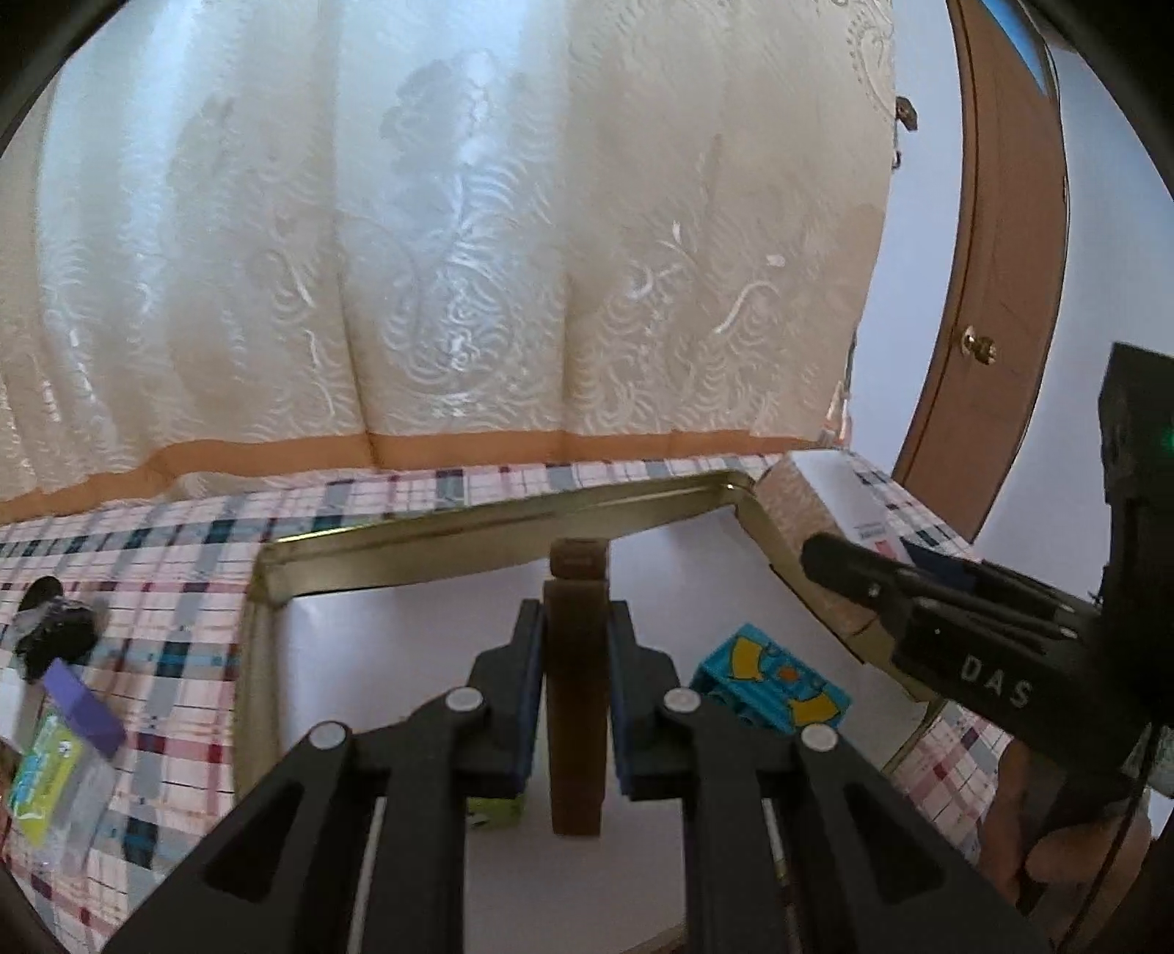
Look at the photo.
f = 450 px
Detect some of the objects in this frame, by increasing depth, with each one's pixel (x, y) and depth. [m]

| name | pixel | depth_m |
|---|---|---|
| white cardboard box | [858, 514] | 0.151 |
| blue yellow box | [762, 682] | 0.161 |
| shallow white tray | [364, 660] | 0.179 |

